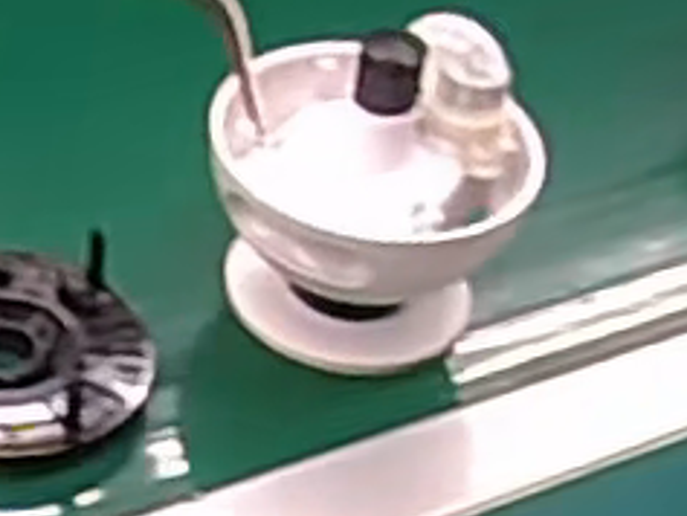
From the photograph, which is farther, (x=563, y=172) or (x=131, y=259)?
(x=131, y=259)

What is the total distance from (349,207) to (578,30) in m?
0.26

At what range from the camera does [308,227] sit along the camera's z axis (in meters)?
0.60

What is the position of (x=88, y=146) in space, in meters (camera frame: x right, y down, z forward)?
(-0.149, -0.066, 1.035)

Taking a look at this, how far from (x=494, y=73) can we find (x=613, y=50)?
0.685ft

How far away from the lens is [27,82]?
40.55 inches

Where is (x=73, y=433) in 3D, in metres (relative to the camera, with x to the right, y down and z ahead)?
(-0.089, 0.058, 0.583)

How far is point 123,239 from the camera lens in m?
1.04

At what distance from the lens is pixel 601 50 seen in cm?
82.2

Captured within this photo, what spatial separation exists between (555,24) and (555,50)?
0.01 meters

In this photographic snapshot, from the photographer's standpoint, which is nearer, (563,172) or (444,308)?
(444,308)

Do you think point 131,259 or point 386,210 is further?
point 131,259

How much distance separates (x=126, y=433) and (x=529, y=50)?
338 mm

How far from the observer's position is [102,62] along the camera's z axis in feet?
3.34

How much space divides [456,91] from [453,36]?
2.7 cm

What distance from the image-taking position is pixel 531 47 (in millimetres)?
848

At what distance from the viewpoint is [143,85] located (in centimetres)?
101.9

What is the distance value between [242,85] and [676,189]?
267mm

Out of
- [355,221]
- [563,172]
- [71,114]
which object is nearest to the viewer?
[355,221]

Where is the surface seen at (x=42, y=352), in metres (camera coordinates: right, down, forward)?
(-0.104, 0.032, 0.604)

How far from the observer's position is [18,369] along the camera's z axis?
1.977ft

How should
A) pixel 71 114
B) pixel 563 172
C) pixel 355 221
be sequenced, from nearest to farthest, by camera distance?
1. pixel 355 221
2. pixel 563 172
3. pixel 71 114

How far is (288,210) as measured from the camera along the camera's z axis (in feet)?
1.98
